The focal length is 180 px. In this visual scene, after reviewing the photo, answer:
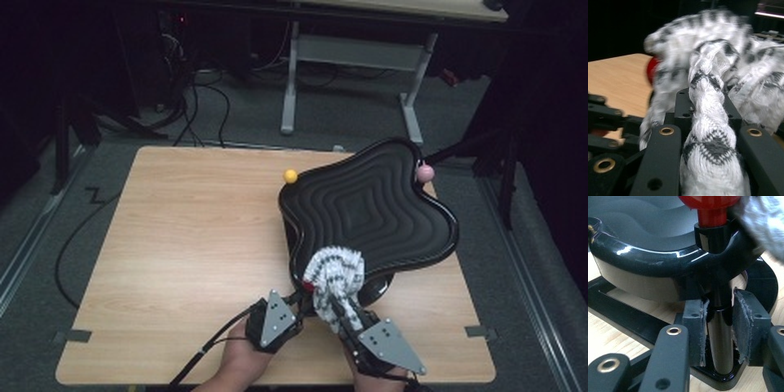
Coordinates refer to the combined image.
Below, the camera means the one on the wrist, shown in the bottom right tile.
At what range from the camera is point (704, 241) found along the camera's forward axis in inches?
3.04

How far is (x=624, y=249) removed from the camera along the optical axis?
0.310 feet

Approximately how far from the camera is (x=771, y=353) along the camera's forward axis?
0.064 meters

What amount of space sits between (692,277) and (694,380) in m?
0.092

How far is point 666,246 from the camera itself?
89mm

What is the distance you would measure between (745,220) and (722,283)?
0.030m

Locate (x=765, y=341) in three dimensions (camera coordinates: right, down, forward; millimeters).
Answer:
(33, 20, 70)

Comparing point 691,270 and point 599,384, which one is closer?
point 599,384

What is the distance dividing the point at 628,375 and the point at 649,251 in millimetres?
56

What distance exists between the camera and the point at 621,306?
0.214 meters

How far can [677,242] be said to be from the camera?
90mm

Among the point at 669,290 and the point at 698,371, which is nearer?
the point at 669,290

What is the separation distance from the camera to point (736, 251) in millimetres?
79

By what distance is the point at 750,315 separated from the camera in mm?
72

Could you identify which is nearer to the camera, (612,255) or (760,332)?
(760,332)

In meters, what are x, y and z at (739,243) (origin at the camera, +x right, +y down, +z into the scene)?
(0.024, -0.023, 0.079)

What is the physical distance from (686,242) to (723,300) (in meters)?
0.034
